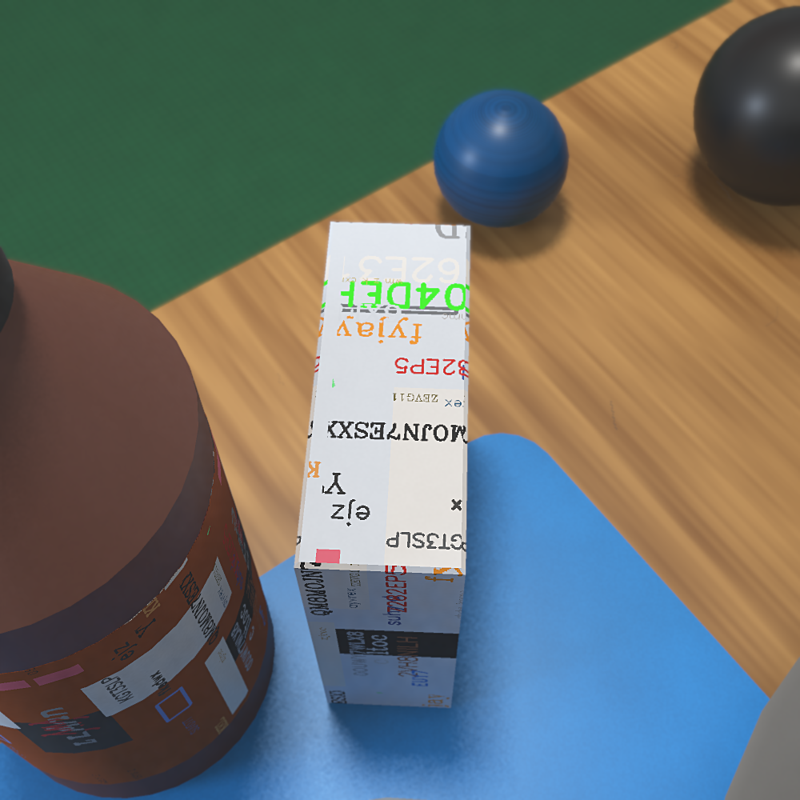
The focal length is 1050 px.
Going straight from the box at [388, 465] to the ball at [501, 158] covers 5.3 inches.
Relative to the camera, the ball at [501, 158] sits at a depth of 11.5 inches.
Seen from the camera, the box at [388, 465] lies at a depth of 7.3 inches.
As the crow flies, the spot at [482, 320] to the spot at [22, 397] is 7.2 inches.
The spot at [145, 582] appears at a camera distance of 6.2 inches.
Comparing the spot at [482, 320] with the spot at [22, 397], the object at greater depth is the spot at [482, 320].
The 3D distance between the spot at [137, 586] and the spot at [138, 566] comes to 0.2 inches.
